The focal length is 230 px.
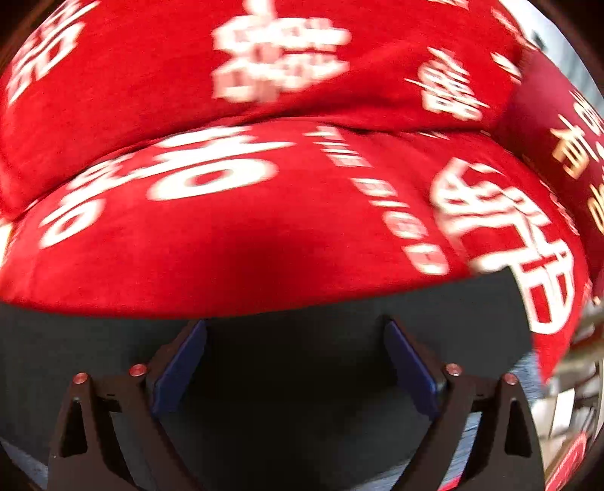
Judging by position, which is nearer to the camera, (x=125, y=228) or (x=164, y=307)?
(x=164, y=307)

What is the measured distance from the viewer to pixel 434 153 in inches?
11.69

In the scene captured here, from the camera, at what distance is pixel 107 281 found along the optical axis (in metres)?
0.140

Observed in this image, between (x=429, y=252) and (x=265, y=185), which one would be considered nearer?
(x=429, y=252)

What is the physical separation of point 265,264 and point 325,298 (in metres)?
0.047

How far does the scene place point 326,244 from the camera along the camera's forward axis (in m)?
0.173

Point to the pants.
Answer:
(295, 377)

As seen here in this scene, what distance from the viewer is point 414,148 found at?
1.007 ft

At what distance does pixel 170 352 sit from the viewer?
0.252ft

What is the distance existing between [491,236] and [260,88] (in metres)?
0.355

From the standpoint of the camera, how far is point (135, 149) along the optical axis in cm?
27.1

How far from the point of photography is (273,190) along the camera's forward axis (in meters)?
0.206

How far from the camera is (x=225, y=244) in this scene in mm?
166

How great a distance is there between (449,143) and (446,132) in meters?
0.053

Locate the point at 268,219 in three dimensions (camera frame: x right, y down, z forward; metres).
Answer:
(-0.023, -0.031, 0.184)

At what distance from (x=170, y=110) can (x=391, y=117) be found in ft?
1.111

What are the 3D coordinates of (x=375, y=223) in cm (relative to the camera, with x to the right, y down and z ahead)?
(6.8, -3.0, 19.2)

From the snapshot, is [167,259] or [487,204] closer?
[167,259]
